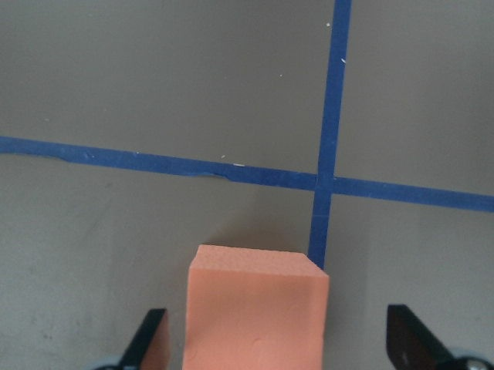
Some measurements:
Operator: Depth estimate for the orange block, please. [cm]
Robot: 14.4 centimeters
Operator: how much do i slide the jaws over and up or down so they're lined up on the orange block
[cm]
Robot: left: 0.9 centimeters, up: 1.3 centimeters
